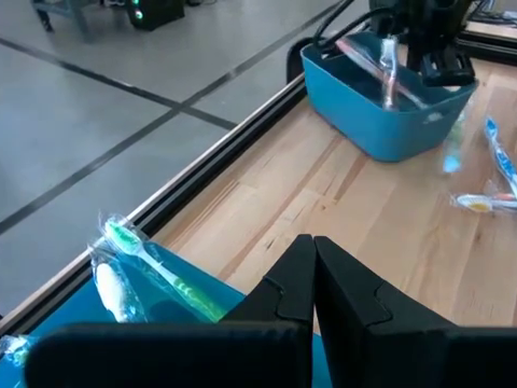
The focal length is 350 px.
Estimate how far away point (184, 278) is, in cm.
24.2
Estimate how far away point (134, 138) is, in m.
1.963
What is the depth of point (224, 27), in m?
3.201
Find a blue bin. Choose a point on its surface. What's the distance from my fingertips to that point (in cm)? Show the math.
Where the fingertips would meet: pixel (313, 257), depth ~ 11.0 cm
Blue bin: pixel (394, 135), depth ~ 38.3 cm
Forward = object depth - fingertip depth = 38.3 - 11.0 = 27.3 cm
Right of the fingertips ~ 11.5 cm
Down from the fingertips ~ -8.7 cm
Distance = sqrt(forward**2 + right**2 + down**2) = sqrt(27.3**2 + 11.5**2 + (-8.7)**2) = 30.9 cm
